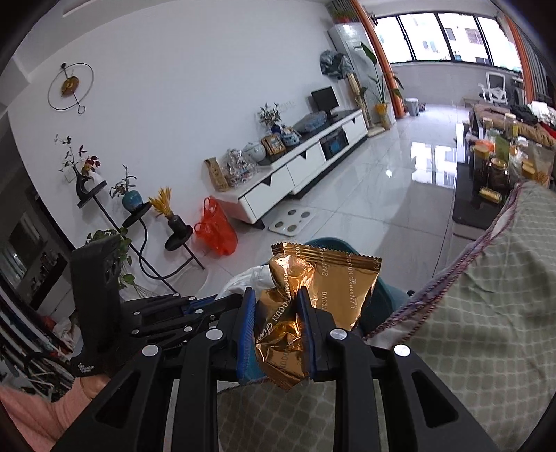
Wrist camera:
How far is the spot at column 265, row 83 from the gold foil wrapper at column 334, row 289? Use feet. Reply in plain English.

The straight-line distance between the spot at column 265, row 83 and the gold foil wrapper at column 334, row 289 is 6.8 feet.

the depth at the gold foil wrapper at column 334, row 289? Use feet. Reply in plain English.

The depth at the gold foil wrapper at column 334, row 289 is 0.4 feet.

What's the z-distance of the spot at column 376, row 73 from the camera? Use feet. Reply in plain English.

In this image, the depth of the spot at column 376, row 73 is roughly 6.4 feet.

Of the spot at column 392, row 95 and the spot at column 187, row 393, which has the smaller depth? Reply in plain English.

In the depth comparison of the spot at column 392, row 95 and the spot at column 187, row 393, the closer one is the spot at column 187, row 393.

Judging by depth only, is the spot at column 139, row 112 nearer to the viewer than the spot at column 311, row 335? Write 1 for yes and 0 for no.

0

Estimate the distance from the camera to the spot at column 430, row 97. Use feet. Reply in plain English.

From where the picture was taken, the spot at column 430, row 97 is about 7.9 feet away.

